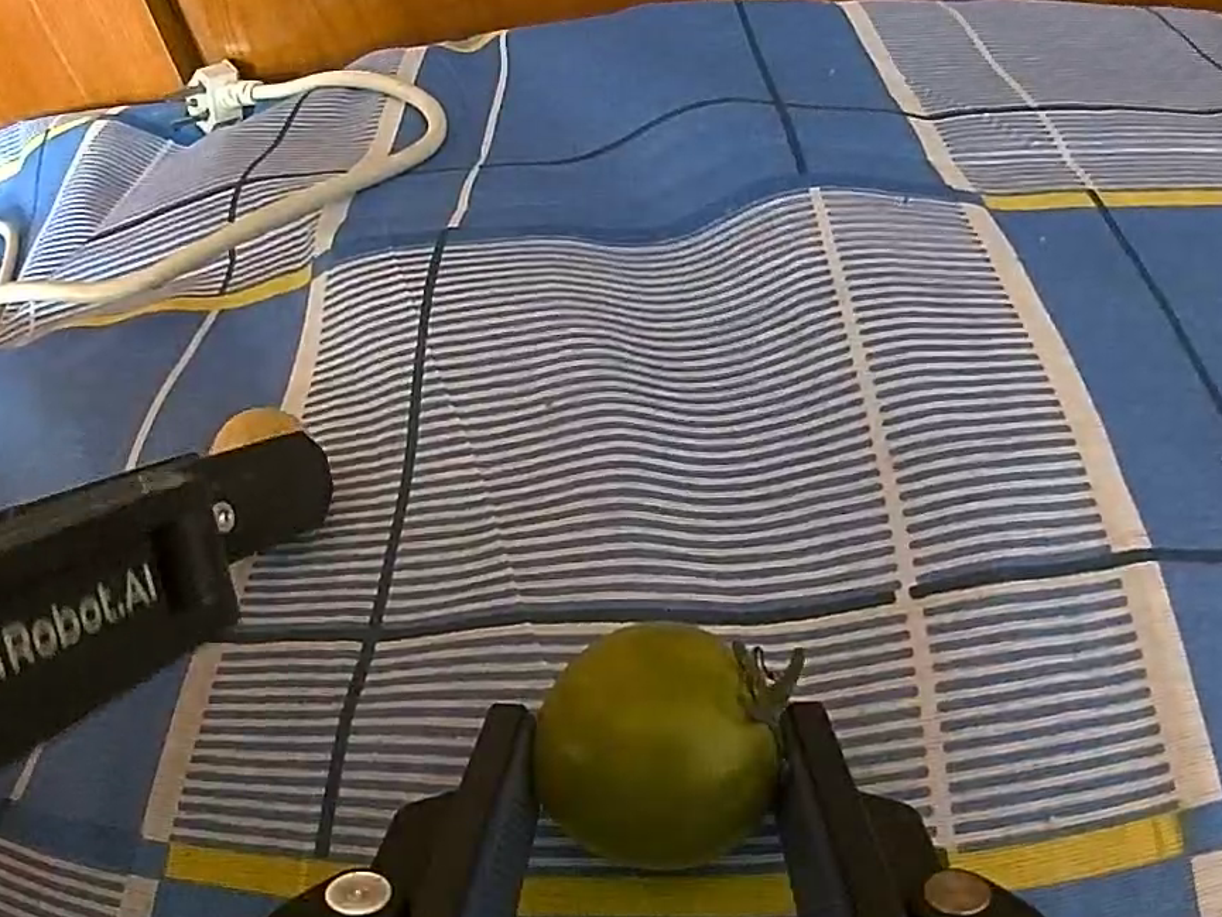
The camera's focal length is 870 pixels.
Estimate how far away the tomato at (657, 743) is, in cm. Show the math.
Actual span ≈ 3.2 cm
Edge pixels: (631, 865), (684, 625)
Span in the image = sqrt((684 - 631)^2 + (865 - 625)^2) = 246 px
Depth = focal length * actual span / span in the image = 870 * 3.2 / 246 = 11.3 cm
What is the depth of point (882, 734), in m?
0.121
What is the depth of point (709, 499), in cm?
15.2
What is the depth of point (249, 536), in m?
0.130
